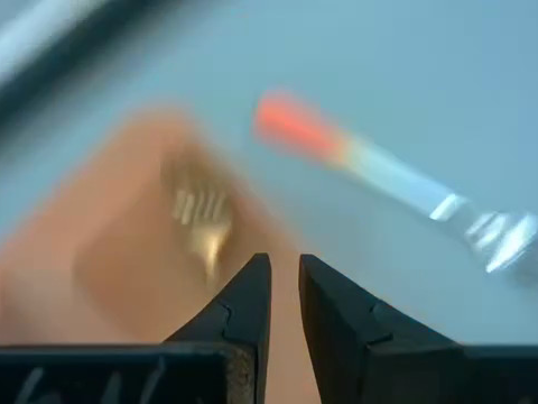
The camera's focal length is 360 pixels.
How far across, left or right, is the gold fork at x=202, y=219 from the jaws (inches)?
1.5 inches left

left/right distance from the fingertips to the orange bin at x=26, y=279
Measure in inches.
5.1 inches left

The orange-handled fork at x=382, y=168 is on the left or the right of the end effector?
right

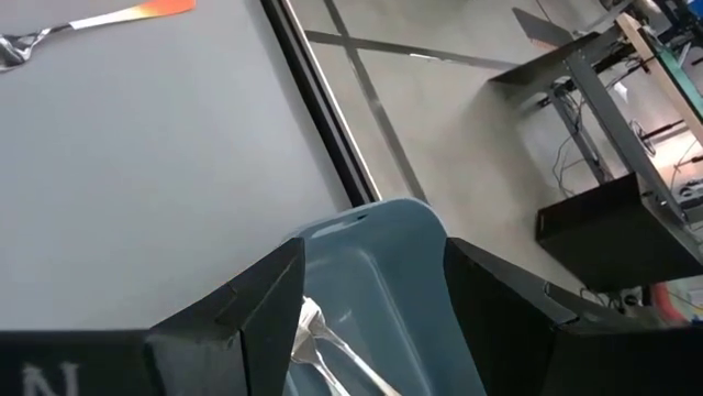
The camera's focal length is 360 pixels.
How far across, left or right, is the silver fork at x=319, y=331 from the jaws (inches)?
1.3 inches left

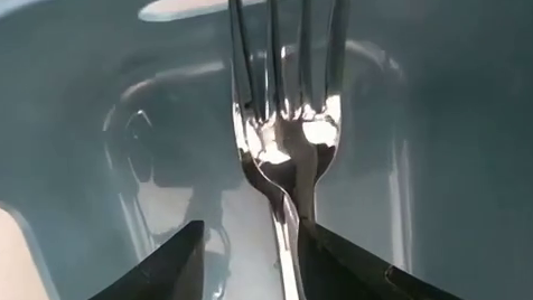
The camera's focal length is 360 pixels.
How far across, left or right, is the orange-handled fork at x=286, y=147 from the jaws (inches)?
0.5 inches right

